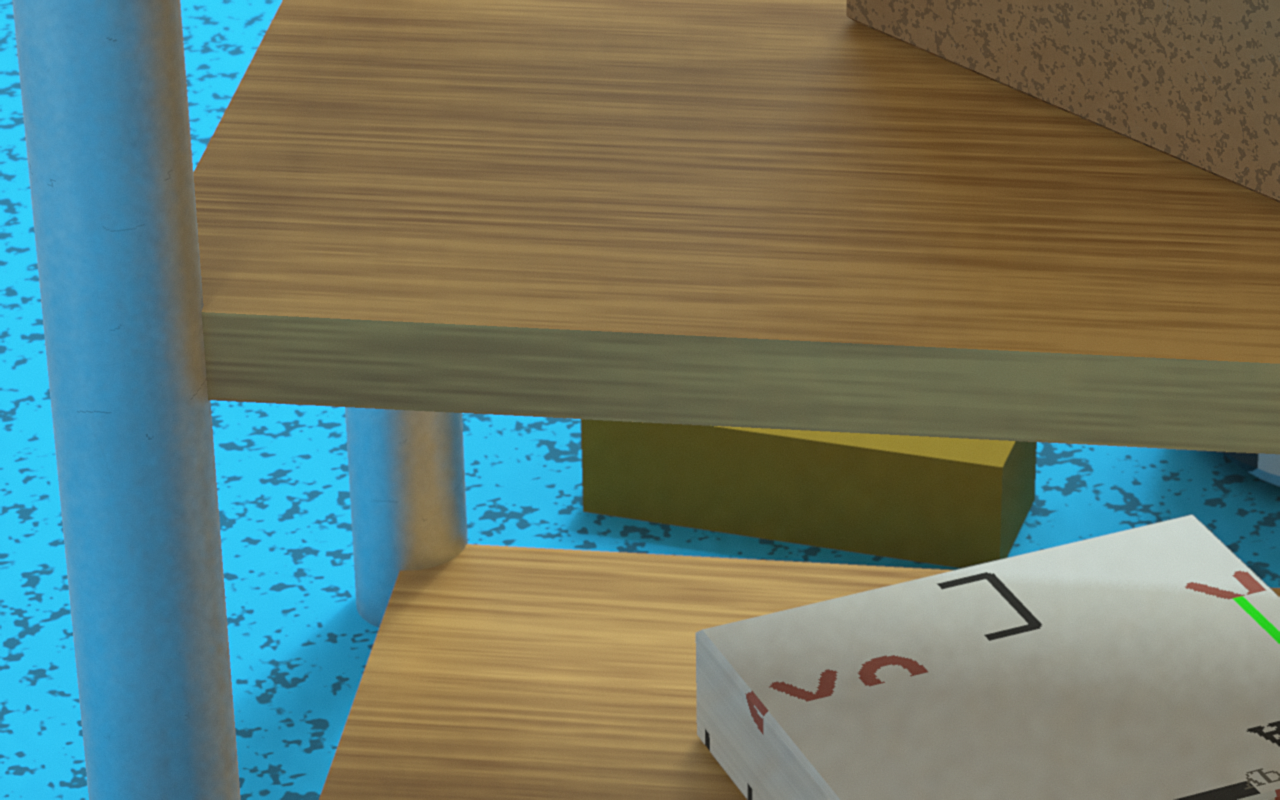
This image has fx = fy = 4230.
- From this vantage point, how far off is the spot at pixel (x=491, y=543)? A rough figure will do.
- approximately 0.74 meters
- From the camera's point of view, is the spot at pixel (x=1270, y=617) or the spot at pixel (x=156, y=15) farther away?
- the spot at pixel (x=1270, y=617)
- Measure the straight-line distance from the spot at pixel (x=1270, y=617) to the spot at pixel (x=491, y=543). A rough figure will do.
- approximately 0.15 meters
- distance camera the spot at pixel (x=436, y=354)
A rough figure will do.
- approximately 0.51 meters
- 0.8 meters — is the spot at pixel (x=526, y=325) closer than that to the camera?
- yes
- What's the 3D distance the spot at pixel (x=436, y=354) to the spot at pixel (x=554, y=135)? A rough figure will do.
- approximately 0.05 meters
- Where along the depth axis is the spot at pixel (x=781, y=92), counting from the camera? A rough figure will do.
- approximately 0.57 meters
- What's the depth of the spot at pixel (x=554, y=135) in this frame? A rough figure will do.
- approximately 0.56 meters
